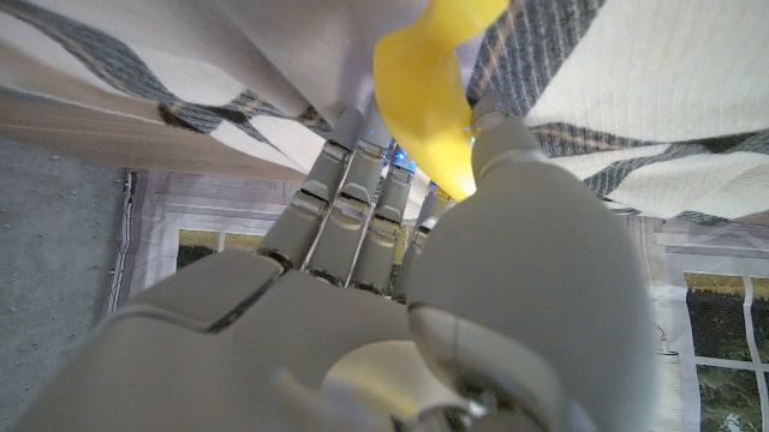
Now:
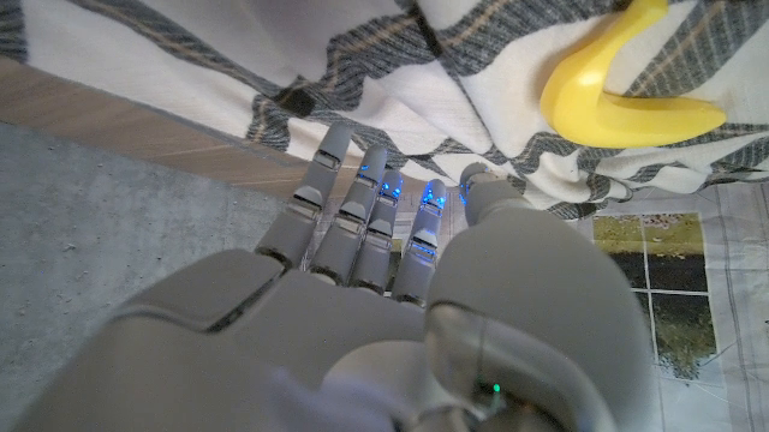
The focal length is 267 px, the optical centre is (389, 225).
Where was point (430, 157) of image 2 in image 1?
[246, 119]
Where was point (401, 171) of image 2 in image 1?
[220, 137]
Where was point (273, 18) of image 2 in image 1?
out of view
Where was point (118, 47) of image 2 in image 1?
out of view
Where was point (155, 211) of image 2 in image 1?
out of view
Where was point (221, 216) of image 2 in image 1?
out of view
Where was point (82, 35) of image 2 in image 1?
out of view
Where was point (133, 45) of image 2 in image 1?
out of view
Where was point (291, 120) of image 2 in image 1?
out of view
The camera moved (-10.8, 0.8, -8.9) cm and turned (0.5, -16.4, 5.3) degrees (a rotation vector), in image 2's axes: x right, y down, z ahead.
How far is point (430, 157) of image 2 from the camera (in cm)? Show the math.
Match in image 1: (246, 119)
Lens distortion: small, but non-square pixels can throw off triangulation
Estimated depth ≈ 32.8 cm
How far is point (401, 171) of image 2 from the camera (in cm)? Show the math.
Match in image 1: (220, 137)
Lens distortion: small
Without the rotation = (220, 137) rotated by (-0.5, 16.4, -5.3) degrees = (307, 161)
Parallax in x = 307 − 401 = -94 px
Pixels from centre = 307 − 389 = -82 px
Depth = (focal length × move right − pixels from centre × move ahead) / parallax = (267 × (-10.8) − (-82) × (-8.9)) / (-94) = (-2883.6 − 729.8) / (-94) = -3613.4 / (-94) = 38.4 cm
